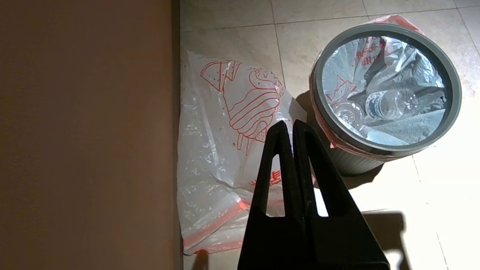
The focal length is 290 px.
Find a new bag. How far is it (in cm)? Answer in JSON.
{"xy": [221, 126], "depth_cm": 65.7}
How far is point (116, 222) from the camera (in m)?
0.32
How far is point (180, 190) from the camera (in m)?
0.60
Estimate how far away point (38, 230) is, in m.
0.20
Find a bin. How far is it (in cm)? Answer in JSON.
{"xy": [456, 99], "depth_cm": 49.3}
